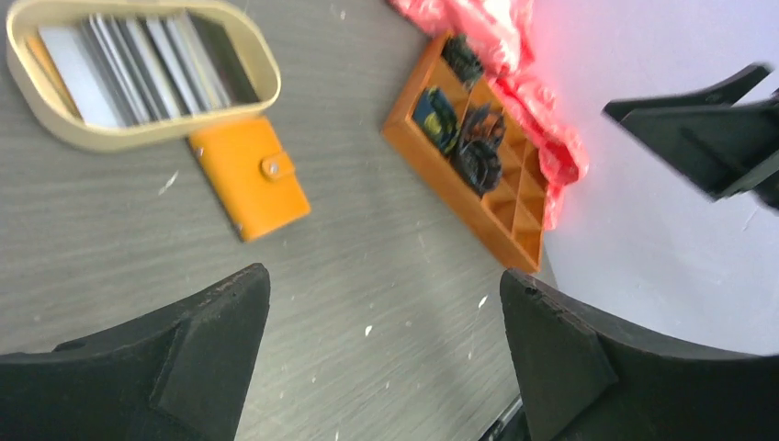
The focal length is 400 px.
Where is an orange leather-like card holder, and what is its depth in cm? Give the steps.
Pixel: (247, 164)
Opposite edges: (225, 125), (281, 226)
Size in the image = √((281 - 225)² + (226 - 125)²) = 115 px
Actual size ≈ 10.2 cm
Depth = focal length · actual size / size in the image = 400 · 10.2 / 115 = 35.5 cm
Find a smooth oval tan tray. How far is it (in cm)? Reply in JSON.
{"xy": [93, 137], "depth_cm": 27.1}
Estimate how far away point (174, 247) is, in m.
0.314
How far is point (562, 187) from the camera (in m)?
0.789
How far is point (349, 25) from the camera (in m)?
0.548
